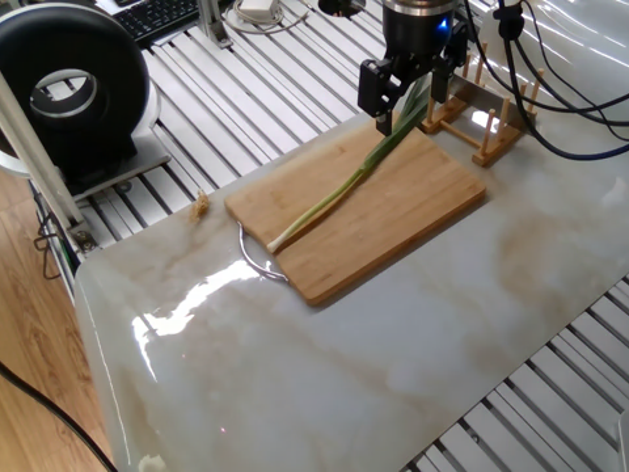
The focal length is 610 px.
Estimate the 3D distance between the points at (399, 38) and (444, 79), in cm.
12.1
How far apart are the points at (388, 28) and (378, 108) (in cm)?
8.6
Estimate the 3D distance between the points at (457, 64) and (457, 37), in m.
0.038
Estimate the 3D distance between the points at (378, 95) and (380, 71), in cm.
2.9
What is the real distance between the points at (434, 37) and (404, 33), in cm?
3.1
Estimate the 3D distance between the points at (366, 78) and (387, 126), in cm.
7.5
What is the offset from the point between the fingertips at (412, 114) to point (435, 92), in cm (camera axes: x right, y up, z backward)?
3.0, 3.0, -1.1
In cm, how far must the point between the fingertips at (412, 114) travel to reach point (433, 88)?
4.5
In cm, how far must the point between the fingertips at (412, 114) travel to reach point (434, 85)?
4.6
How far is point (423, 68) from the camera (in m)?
0.685
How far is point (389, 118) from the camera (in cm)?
70.0
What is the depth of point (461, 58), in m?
0.720
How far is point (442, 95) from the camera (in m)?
0.747
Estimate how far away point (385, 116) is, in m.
0.699
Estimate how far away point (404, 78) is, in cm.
66.4
